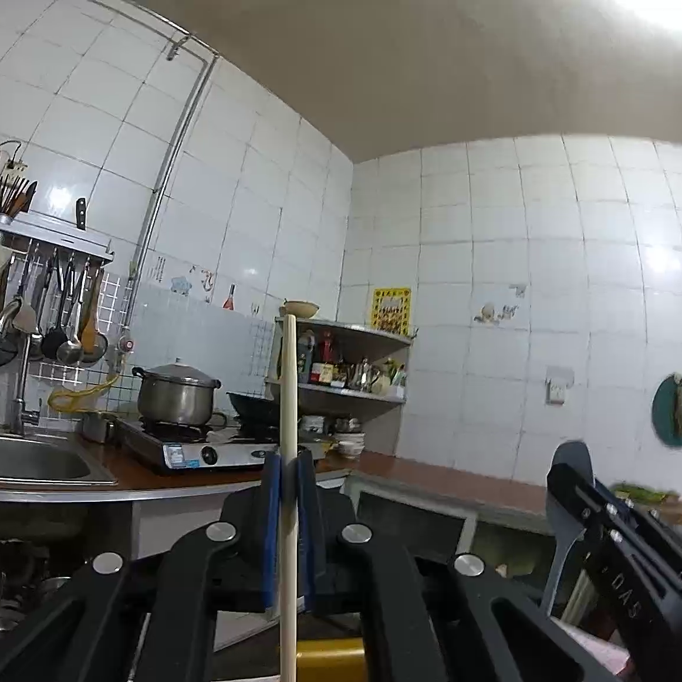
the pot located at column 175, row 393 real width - 225 mm.
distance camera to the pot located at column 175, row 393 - 1037 mm.
